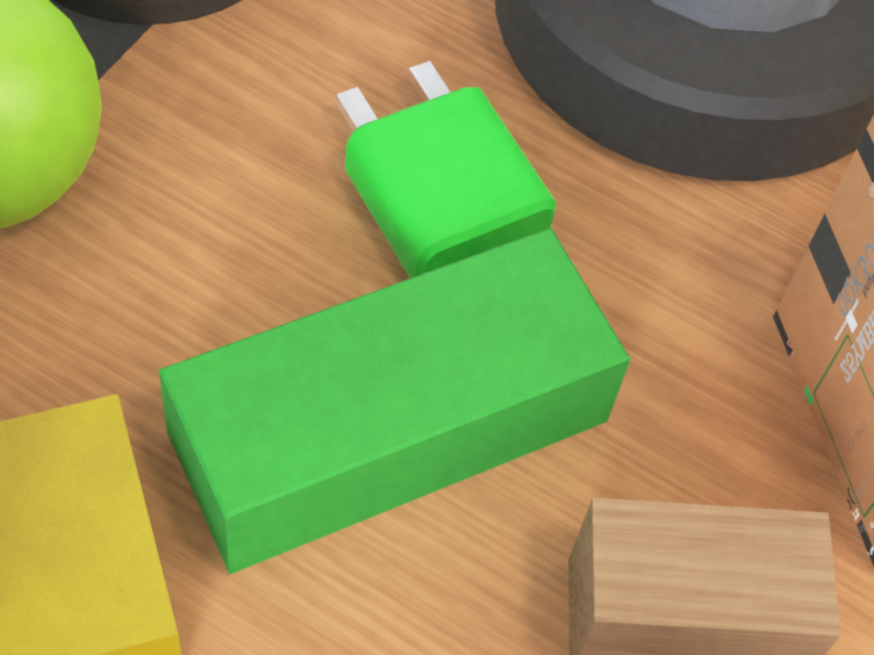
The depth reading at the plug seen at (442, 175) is 41.6 cm.
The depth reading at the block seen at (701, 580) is 34.9 cm.
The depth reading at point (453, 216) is 40.9 cm.
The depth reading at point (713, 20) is 42.8 cm.
